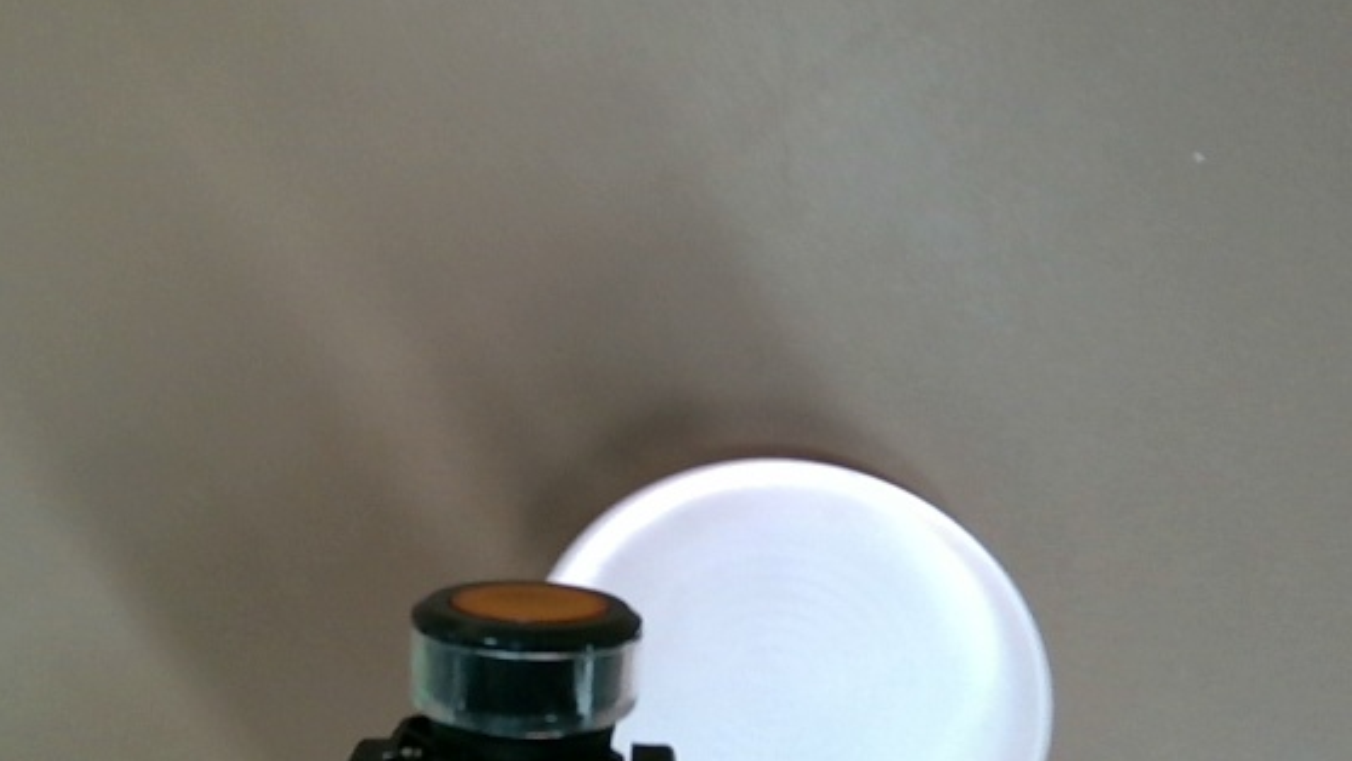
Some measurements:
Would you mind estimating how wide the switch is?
Around 3.2 centimetres across.
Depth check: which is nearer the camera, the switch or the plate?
Going with the switch.
